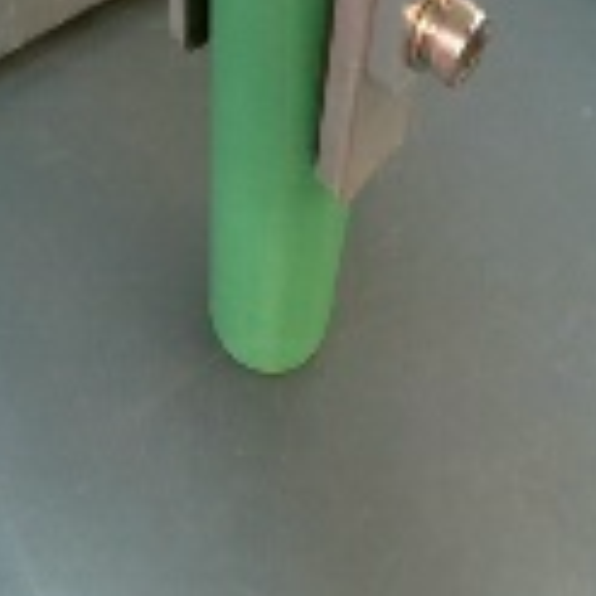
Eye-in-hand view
Now determine: point <288, 2> or point <506, 390>, which is farther from the camera?

Point <506, 390>

How far do you reckon point <433, 152> is from point <181, 351>? (in centimeters)

~9.2 cm

Which is nearest the camera out of point <235, 283> and point <433, 152>?

Point <235, 283>

At what distance from the camera does point <293, 549> appear? (in centimeters)

~18.0 cm

